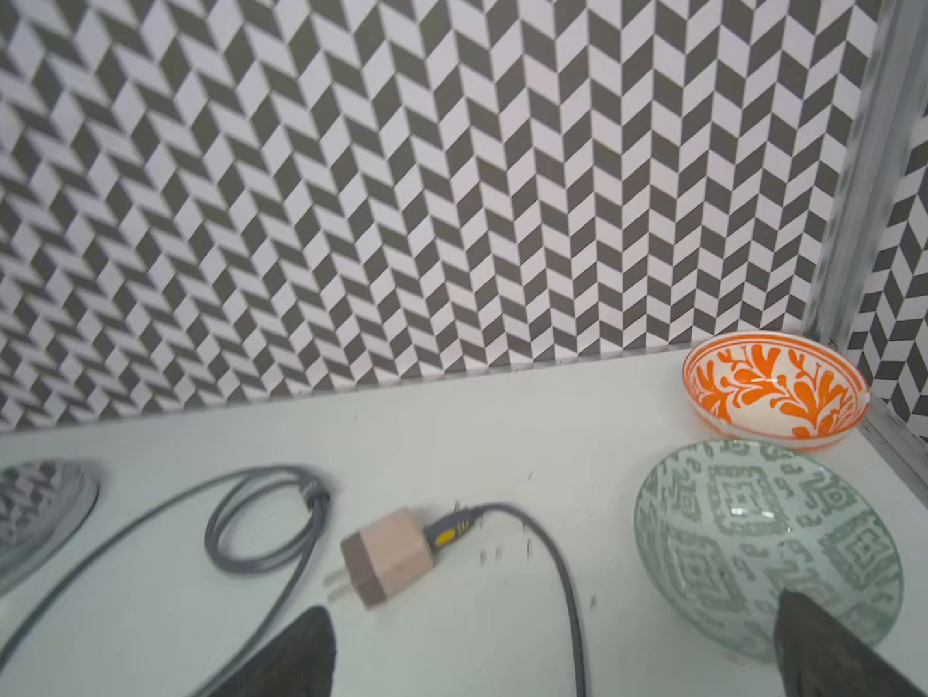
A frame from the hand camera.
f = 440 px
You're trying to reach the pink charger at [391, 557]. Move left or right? left
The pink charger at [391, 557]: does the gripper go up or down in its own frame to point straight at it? down
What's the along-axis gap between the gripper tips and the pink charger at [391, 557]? 0.128 meters
